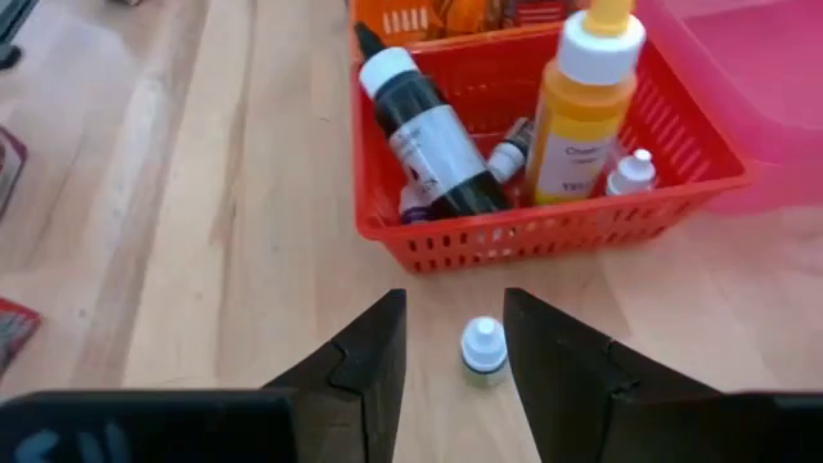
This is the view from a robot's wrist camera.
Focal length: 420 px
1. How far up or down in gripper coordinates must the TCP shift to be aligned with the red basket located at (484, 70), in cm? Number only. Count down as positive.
-6.0
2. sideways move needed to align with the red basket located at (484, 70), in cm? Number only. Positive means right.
+2.6
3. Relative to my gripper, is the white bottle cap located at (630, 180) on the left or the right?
right
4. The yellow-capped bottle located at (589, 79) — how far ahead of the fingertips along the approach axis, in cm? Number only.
5.7
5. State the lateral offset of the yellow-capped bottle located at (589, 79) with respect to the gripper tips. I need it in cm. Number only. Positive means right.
+5.0
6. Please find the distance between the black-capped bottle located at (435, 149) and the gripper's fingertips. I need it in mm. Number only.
95
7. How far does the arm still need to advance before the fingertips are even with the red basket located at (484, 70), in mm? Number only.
142
